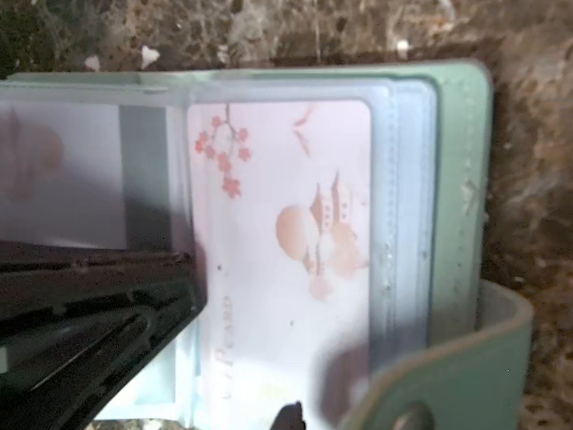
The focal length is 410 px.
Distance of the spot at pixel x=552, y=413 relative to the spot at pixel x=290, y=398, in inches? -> 2.4
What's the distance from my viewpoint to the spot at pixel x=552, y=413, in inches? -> 3.2
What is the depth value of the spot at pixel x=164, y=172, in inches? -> 4.8
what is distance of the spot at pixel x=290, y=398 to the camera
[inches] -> 4.3
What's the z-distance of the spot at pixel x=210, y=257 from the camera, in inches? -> 4.7
